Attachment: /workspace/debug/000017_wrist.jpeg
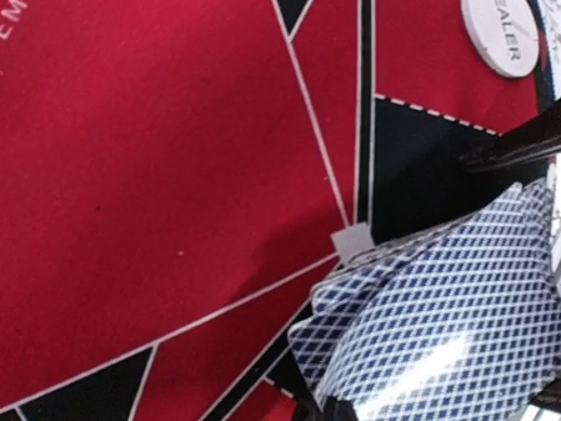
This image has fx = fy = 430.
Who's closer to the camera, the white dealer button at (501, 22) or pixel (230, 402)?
pixel (230, 402)
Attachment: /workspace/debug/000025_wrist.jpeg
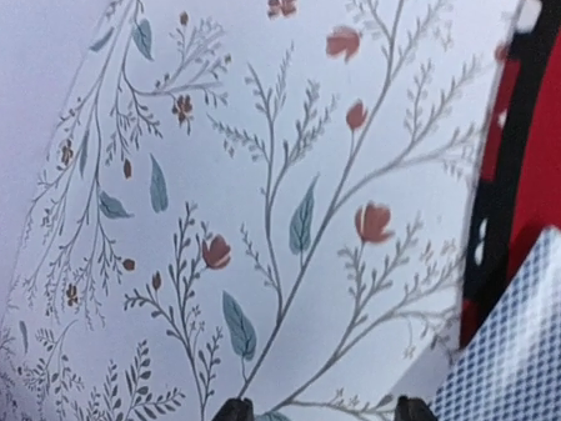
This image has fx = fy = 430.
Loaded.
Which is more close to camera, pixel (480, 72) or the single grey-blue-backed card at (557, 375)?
single grey-blue-backed card at (557, 375)
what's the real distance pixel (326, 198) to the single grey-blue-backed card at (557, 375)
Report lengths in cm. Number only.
10.7
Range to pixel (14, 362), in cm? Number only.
30.3
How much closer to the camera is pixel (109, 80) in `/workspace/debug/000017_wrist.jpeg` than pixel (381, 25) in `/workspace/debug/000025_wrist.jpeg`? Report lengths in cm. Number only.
6.3
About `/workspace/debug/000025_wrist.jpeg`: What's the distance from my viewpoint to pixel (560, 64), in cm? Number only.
11.8
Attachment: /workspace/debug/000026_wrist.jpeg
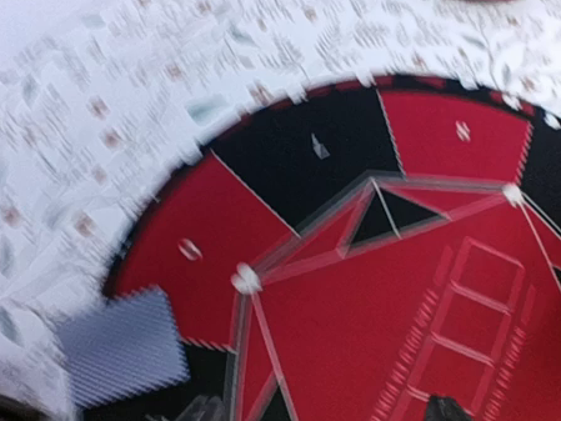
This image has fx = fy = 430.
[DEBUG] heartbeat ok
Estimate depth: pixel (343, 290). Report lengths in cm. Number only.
26.5
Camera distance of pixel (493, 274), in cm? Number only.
26.2
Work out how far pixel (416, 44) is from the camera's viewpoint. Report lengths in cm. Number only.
35.4
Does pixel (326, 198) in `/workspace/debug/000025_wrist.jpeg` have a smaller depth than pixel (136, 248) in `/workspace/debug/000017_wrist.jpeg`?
No
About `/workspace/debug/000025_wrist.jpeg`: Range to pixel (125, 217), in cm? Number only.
22.4
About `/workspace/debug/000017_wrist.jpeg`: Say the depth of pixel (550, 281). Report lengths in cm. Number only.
11.5
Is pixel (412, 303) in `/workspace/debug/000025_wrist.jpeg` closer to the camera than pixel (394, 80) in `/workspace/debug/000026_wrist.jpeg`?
Yes
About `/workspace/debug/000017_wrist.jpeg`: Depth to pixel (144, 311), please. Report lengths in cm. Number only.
9.7
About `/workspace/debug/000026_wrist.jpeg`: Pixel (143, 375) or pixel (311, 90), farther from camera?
pixel (311, 90)
